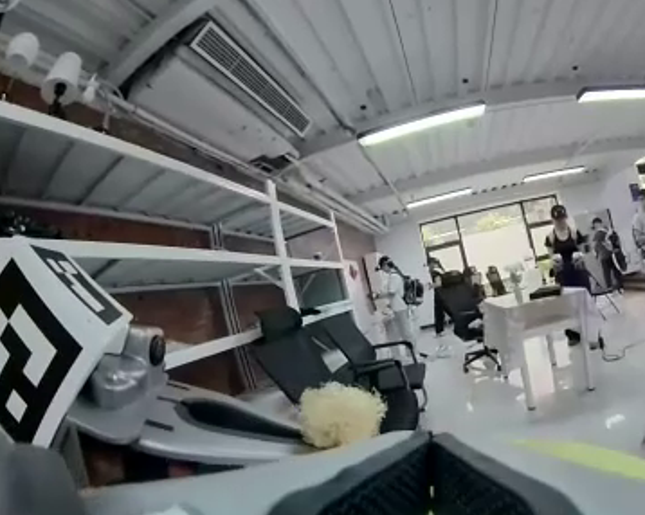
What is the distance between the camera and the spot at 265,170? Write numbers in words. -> ten feet
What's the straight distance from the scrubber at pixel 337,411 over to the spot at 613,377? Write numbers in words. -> eight feet
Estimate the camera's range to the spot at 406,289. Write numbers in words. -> twelve feet
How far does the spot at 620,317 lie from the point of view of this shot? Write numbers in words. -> seven feet
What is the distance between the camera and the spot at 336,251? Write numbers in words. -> ten feet
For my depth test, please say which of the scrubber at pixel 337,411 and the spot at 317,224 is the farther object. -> the spot at 317,224
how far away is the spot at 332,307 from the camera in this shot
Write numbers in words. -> eight feet
